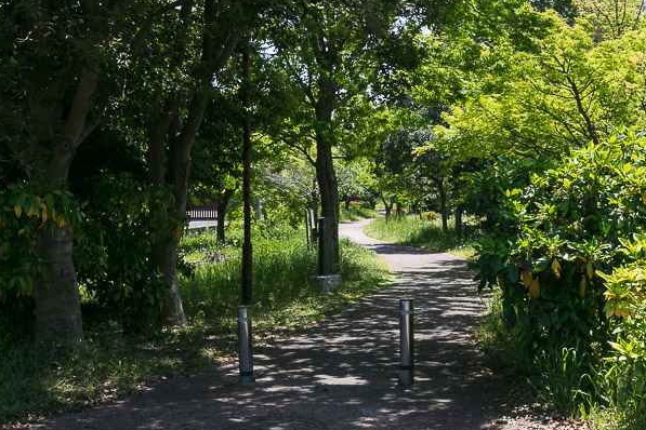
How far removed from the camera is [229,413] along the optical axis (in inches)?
330

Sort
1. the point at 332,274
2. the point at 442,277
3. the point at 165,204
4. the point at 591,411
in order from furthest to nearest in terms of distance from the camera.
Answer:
the point at 442,277 → the point at 332,274 → the point at 165,204 → the point at 591,411

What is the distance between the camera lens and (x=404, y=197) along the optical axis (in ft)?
128

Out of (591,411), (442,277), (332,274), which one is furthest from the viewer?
(442,277)

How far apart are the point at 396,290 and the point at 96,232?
9.13m

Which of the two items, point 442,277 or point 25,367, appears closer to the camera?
point 25,367

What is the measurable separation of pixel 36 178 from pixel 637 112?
1568cm

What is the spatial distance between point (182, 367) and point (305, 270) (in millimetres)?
9442

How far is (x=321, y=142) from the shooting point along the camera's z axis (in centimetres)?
1909

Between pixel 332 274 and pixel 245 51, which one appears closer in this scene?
pixel 245 51

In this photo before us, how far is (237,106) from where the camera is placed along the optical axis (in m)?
13.9

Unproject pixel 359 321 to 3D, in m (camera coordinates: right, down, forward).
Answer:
(0.61, 1.74, 14.48)

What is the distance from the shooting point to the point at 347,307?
16435mm

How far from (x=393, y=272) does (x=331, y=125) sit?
706cm

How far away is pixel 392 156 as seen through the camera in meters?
36.0

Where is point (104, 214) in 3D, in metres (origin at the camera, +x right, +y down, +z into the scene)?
(-3.04, -0.01, 12.52)

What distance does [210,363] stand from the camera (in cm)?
1099

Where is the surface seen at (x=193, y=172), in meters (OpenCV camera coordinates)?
(-2.27, -0.76, 15.62)

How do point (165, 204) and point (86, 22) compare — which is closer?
point (86, 22)

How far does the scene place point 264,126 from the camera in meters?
16.0

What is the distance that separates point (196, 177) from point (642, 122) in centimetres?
1111

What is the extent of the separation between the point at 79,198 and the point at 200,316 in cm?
325

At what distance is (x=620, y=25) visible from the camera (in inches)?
986
